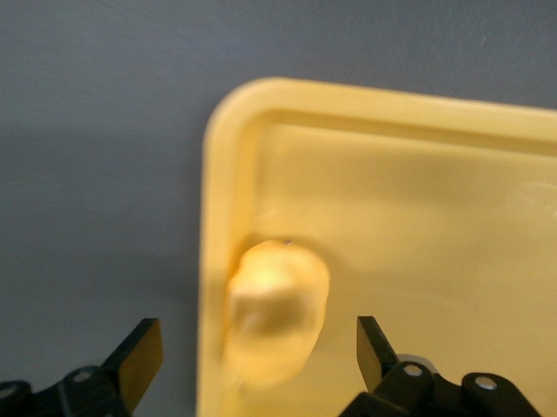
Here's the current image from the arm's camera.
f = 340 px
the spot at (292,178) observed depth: 208 mm.
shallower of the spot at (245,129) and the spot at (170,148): The spot at (245,129).
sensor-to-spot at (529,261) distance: 225 mm.
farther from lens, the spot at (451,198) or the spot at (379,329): The spot at (451,198).
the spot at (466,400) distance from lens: 96 mm.
